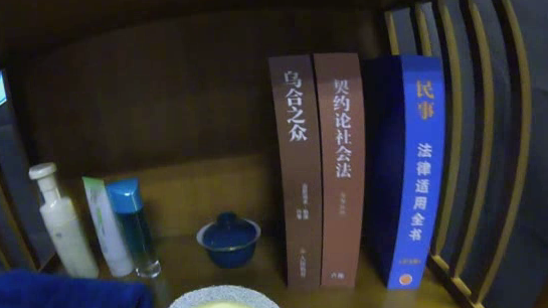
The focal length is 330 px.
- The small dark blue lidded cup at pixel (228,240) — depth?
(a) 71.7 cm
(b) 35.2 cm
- b
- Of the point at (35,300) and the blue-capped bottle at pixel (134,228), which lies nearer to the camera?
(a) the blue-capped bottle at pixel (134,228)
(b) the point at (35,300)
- b
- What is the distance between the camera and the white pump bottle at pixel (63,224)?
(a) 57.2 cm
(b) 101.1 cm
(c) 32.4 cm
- c
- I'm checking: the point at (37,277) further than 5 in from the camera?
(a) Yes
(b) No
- a
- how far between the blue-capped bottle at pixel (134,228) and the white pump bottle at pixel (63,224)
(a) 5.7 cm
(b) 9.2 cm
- b
